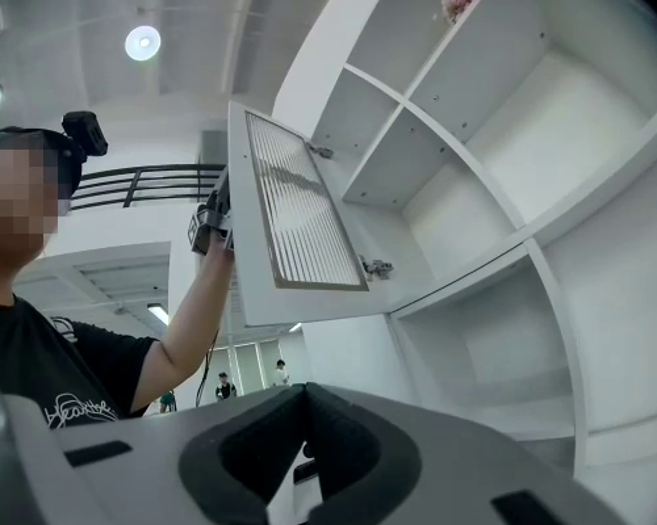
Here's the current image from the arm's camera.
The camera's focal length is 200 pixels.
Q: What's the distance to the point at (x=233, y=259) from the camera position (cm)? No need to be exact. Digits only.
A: 35
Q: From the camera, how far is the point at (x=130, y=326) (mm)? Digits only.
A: 2495
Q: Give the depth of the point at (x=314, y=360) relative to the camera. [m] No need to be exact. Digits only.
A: 1.23
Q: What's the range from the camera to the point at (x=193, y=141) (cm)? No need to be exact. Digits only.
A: 267
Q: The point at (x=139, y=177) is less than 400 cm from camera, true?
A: Yes.
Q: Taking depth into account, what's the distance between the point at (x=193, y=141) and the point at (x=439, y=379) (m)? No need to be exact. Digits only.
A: 4.09
